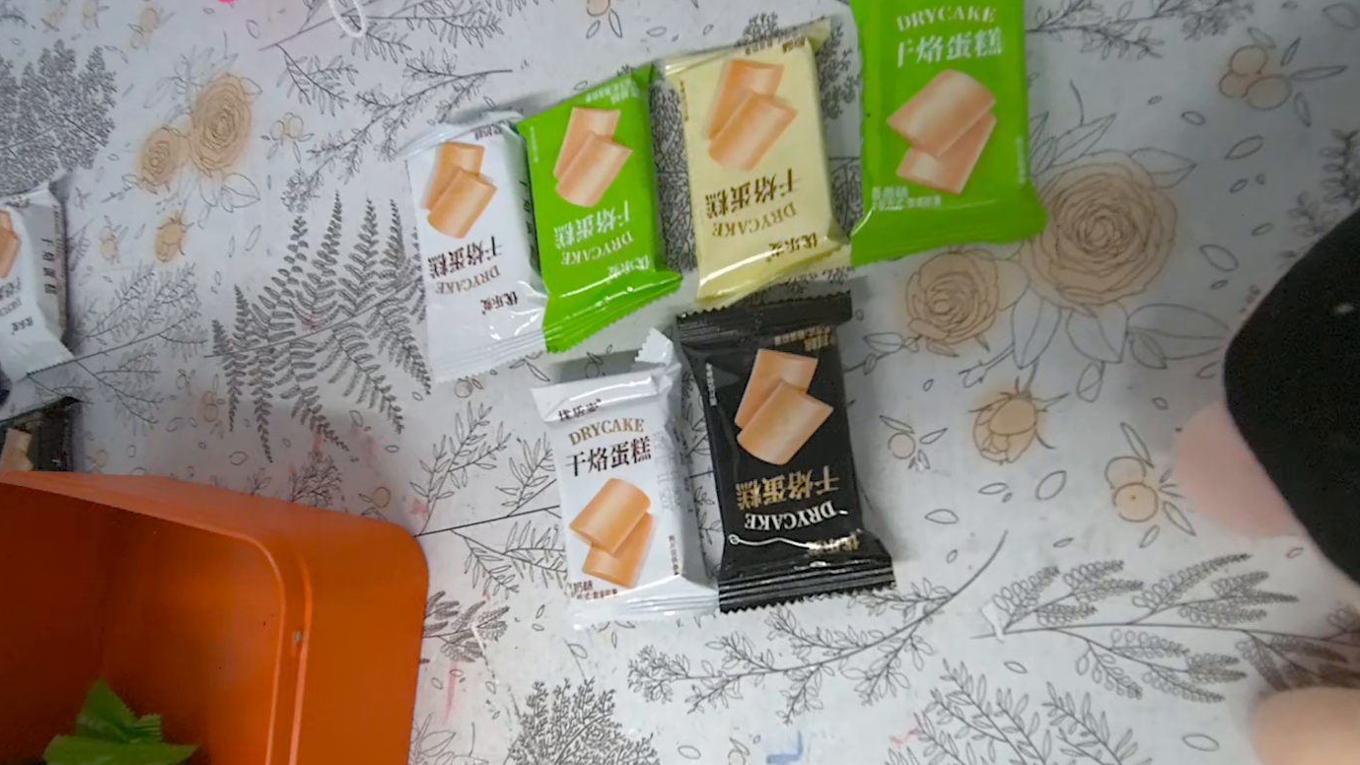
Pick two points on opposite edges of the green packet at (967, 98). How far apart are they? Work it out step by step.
Actual span ≈ 4.4 cm
Endpoints: (863, 103), (1027, 96)
Span in pixels = sqrt((1027 - 863)^2 + (103 - 96)^2) = 164 px
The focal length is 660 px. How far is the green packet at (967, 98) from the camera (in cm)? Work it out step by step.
Distance from the camera = focal length * actual span / span in pixels = 660 * 4.4 / 164 = 17.7 cm
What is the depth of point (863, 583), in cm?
19.5
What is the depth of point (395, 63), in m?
0.273
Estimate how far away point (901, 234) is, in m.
0.189
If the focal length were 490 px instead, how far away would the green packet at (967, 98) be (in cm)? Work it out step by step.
Distance from the camera = focal length * actual span / span in pixels = 490 * 4.4 / 164 = 13.1 cm
